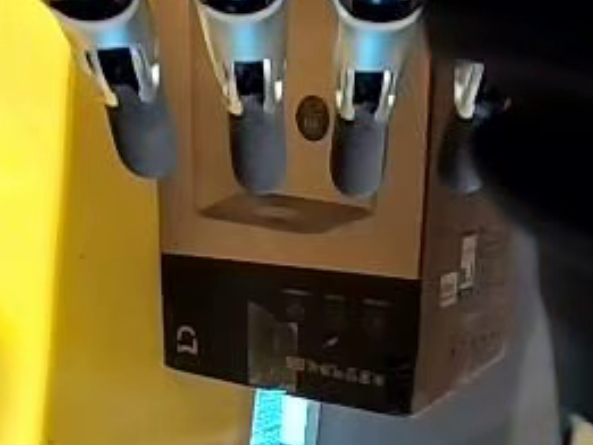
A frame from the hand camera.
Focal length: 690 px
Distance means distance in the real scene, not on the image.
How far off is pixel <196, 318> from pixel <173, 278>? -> approx. 4.4 cm
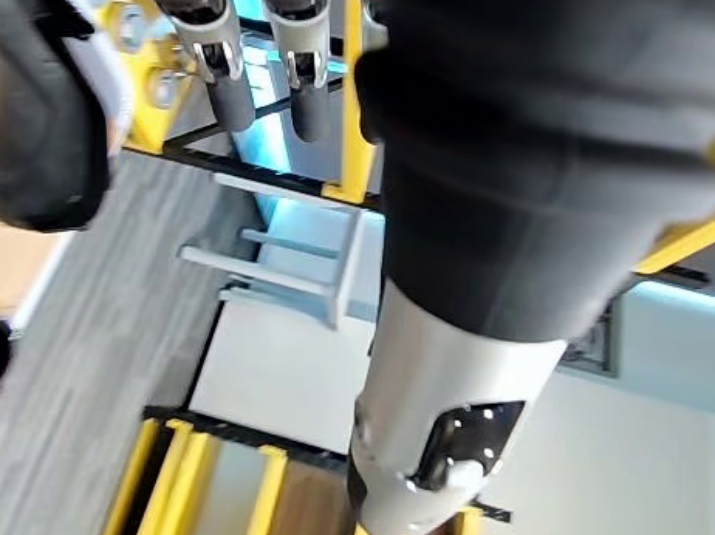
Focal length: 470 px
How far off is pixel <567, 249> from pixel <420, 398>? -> approx. 3.9 cm
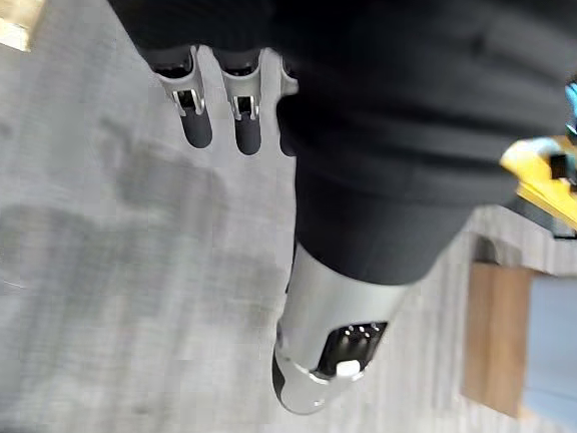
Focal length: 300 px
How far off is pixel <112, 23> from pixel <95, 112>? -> approx. 15.3 cm
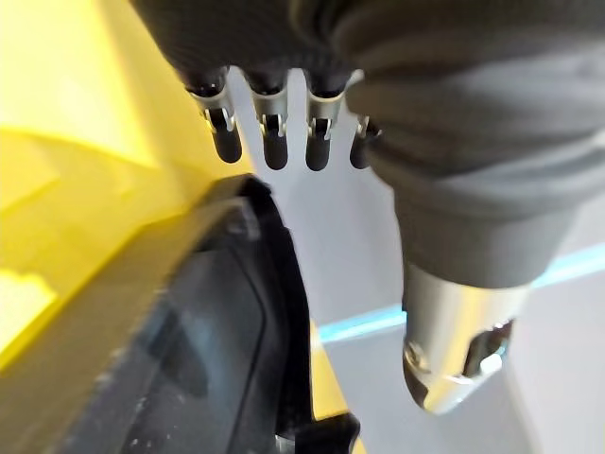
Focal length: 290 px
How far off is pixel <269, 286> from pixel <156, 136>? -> approx. 9.8 cm
